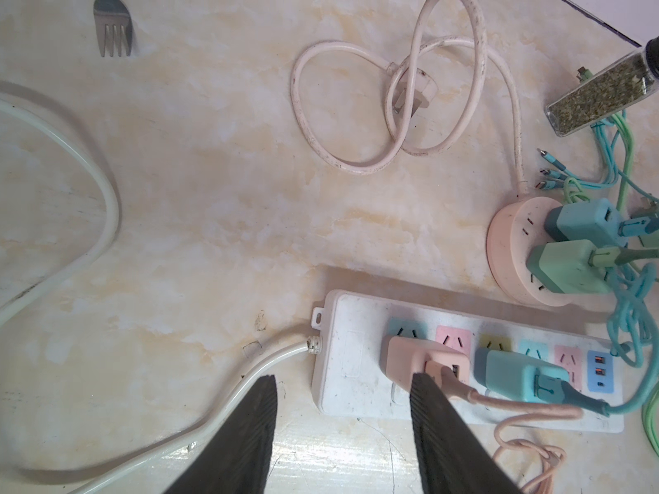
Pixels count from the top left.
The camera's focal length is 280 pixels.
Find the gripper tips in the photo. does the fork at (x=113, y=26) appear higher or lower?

Higher.

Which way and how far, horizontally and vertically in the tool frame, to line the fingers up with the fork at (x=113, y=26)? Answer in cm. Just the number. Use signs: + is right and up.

(-16.9, 12.6)

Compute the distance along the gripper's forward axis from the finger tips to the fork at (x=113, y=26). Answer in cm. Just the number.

19.1

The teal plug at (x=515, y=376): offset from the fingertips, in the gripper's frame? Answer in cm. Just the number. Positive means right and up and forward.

(12.1, -7.8, 6.6)

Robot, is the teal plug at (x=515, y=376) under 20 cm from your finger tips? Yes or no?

Yes.

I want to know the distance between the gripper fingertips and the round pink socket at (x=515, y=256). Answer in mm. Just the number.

228

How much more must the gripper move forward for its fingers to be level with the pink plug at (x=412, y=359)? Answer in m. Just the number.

0.053

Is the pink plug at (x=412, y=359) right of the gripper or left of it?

right

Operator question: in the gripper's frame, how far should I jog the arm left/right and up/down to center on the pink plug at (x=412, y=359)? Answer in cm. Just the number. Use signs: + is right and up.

(4.3, -4.7)

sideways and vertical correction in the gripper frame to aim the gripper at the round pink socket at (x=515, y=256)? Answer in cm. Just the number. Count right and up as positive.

(16.2, -4.3)

